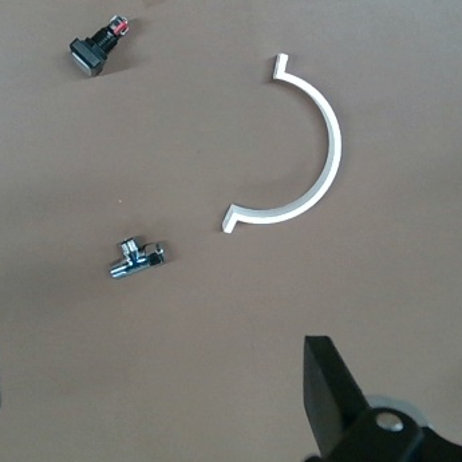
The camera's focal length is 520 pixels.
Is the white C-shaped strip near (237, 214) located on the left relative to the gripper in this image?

no

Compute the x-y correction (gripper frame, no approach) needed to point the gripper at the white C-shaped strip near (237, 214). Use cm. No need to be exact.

6 centimetres to the right, 4 centimetres down.

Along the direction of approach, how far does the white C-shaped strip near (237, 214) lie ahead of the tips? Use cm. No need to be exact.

Roughly 39 centimetres.

